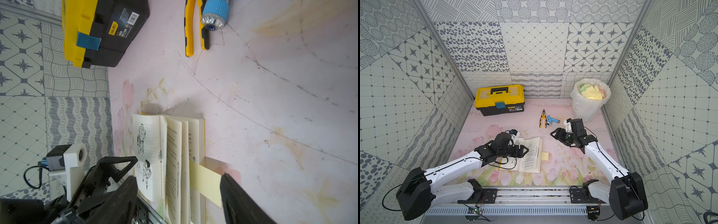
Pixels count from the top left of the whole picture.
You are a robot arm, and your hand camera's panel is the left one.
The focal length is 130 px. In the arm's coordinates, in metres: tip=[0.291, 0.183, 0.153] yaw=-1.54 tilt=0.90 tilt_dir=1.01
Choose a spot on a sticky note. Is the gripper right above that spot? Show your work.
Sticky note: pixel (207, 180)
Spot straight below the gripper: (245, 144)
Error right in the picture ~ -0.058 m
Error up in the picture ~ -0.069 m
Picture right, in the arm's axes = (cos(yaw), sin(yaw)) = (cos(-1.54), sin(-1.54)) = (0.031, -1.000)
Picture up, in the arm's axes = (-sin(yaw), cos(yaw)) = (1.000, 0.031)
Move = error right * picture right + error up * picture up = -0.058 * (0.031, -1.000) + (-0.069) * (1.000, 0.031) = (-0.071, 0.056) m
Target = tip + move = (0.291, 0.183) + (-0.071, 0.056) = (0.220, 0.239) m
Distance to move = sqrt((-0.071)**2 + 0.056**2) = 0.090 m
Lined up (within 0.02 m)? 0.090 >= 0.02, so no
